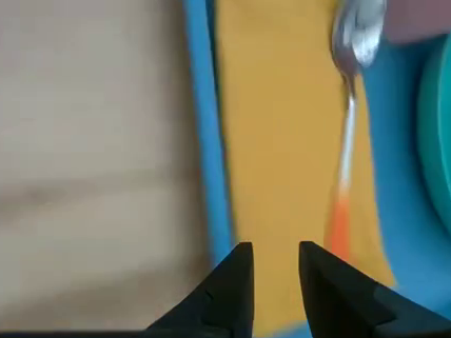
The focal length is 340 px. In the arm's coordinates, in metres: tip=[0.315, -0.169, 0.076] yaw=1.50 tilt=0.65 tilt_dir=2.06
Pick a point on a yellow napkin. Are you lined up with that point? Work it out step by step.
Yellow napkin: at (282, 88)
Where the gripper would land, going straight down: (171, 226)
Error right in the picture ~ 0.070 m
Error up in the picture ~ 0.083 m
Picture right, in the arm's axes = (cos(yaw), sin(yaw)) = (cos(1.50), sin(1.50)) = (0.071, 0.997)
Picture up, in the arm's axes = (-sin(yaw), cos(yaw)) = (-0.997, 0.071)
Move = error right * picture right + error up * picture up = 0.070 * (0.071, 0.997) + 0.083 * (-0.997, 0.071) = (-0.078, 0.076) m
New position = tip + move = (0.315, -0.169) + (-0.078, 0.076) = (0.237, -0.093) m
Length of the move = sqrt((-0.078)**2 + 0.076**2) = 0.109 m
Lined up (within 0.02 m)? 0.109 >= 0.02, so no
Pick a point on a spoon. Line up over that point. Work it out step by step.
Spoon: at (359, 17)
Where the gripper would land, going straight down: (171, 226)
Error right in the picture ~ 0.127 m
Error up in the picture ~ 0.137 m
Picture right, in the arm's axes = (cos(yaw), sin(yaw)) = (cos(1.50), sin(1.50)) = (0.071, 0.997)
Picture up, in the arm's axes = (-sin(yaw), cos(yaw)) = (-0.997, 0.071)
Move = error right * picture right + error up * picture up = 0.127 * (0.071, 0.997) + 0.137 * (-0.997, 0.071) = (-0.128, 0.136) m
New position = tip + move = (0.315, -0.169) + (-0.128, 0.136) = (0.187, -0.033) m
Length of the move = sqrt((-0.128)**2 + 0.136**2) = 0.187 m
Lined up before the move (within 0.02 m)? 0.187 >= 0.02, so no
